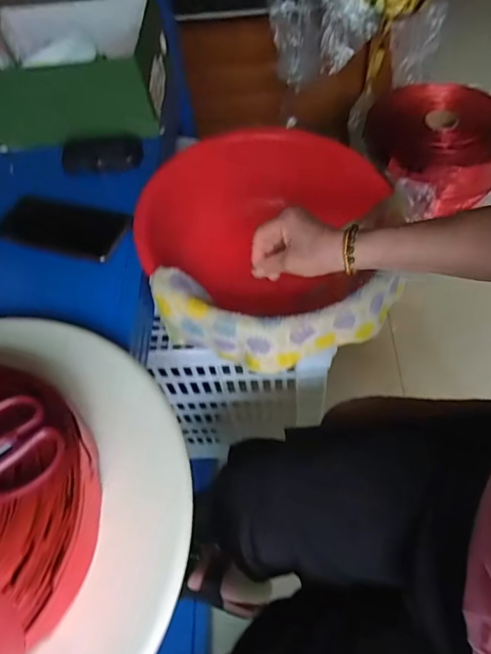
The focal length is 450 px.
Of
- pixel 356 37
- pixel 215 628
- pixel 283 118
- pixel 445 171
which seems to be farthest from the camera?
pixel 283 118

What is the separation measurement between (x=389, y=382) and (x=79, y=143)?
38.96 inches

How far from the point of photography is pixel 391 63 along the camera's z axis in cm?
128.0

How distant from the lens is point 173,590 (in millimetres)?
332

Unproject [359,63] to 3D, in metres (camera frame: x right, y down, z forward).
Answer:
(0.367, -0.828, 1.476)

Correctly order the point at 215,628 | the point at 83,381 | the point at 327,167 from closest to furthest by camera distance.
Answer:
the point at 83,381 < the point at 327,167 < the point at 215,628

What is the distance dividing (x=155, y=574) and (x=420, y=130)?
1.154m

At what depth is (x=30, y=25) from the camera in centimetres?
74.9

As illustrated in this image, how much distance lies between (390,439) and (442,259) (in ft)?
0.662

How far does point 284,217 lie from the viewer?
46.7 centimetres

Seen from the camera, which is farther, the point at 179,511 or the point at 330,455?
the point at 330,455

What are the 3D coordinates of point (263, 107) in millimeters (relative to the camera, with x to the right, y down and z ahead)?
(70, -759, 1631)

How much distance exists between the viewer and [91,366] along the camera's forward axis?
0.445 meters

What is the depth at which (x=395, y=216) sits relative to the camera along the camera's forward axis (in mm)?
577

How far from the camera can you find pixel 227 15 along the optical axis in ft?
4.256

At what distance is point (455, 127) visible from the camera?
108.4cm

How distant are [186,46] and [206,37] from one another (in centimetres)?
6.9

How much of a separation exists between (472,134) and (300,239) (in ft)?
2.900

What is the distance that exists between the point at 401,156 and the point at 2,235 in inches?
36.08

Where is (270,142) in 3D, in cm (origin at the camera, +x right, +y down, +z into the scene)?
(3.7, -25.6, 65.2)

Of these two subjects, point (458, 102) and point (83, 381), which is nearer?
point (83, 381)

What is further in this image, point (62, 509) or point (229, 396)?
point (229, 396)

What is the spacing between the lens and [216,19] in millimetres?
1303
